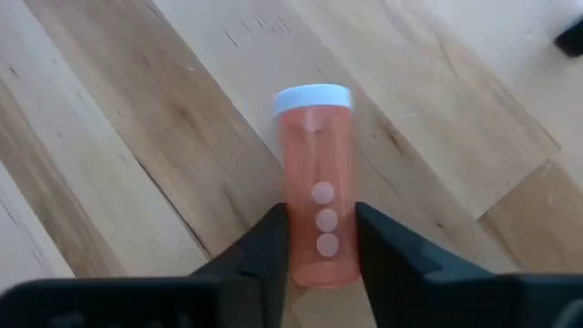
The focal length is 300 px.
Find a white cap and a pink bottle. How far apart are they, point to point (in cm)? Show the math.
White cap: at (311, 97), depth ≈ 9.2 cm
Pink bottle: at (316, 186), depth ≈ 9.2 cm
Gap in the image plane ≈ 2.8 cm
Depth gap = 9.2 − 9.2 = 0.0 cm
Total distance = √(gap in the image plane² + depth gap²) = √(2.8² + 0.0²) = 2.8 cm
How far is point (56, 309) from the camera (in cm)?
3.6
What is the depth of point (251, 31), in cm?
11.5
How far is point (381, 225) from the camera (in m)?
0.084
